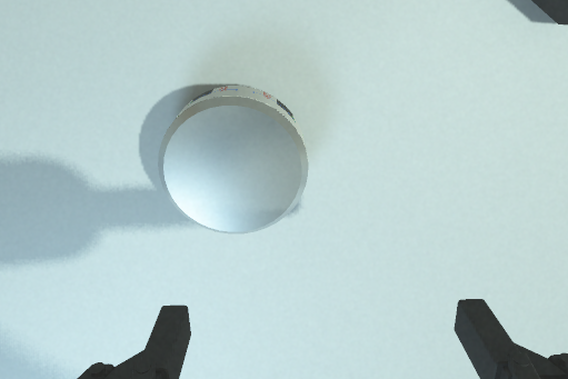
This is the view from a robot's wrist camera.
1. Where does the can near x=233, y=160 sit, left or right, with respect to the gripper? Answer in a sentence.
The side of the gripper that the can near x=233, y=160 is on is the left.
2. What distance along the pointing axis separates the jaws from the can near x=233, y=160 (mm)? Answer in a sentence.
Depth-wise, along the approach, the can near x=233, y=160 lies in front of the fingers by 79 millimeters.
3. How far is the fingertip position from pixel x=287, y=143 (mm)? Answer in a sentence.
Right now, pixel x=287, y=143 is 94 millimeters from the gripper tips.
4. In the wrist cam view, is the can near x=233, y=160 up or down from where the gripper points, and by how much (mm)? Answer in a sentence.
The tool-frame vertical offset from the gripper line to the can near x=233, y=160 comes out to 38 millimeters up.
